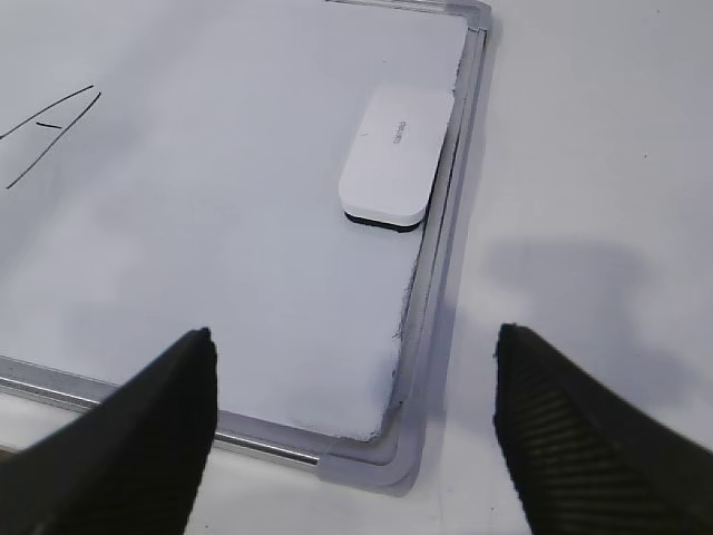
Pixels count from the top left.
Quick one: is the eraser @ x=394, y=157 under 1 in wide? No.
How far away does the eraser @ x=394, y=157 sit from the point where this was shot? Looks like 38 cm.
